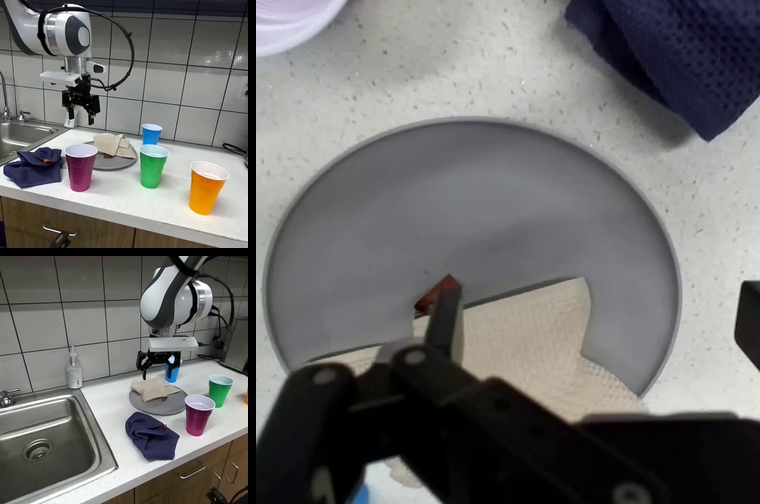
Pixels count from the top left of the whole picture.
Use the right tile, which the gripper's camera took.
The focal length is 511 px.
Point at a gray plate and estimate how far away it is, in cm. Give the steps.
Location: (472, 195)
Opposite edges: (272, 237), (675, 264)
Size in the image = √((675 − 272)² + (264 − 237)²) = 404 px
Actual size ≈ 24.2 cm
Distance from the camera = focal length × actual size / size in the image = 511 × 24.2 / 404 = 30.6 cm
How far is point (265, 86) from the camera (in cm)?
27.7
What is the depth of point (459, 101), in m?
0.284
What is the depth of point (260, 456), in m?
0.084
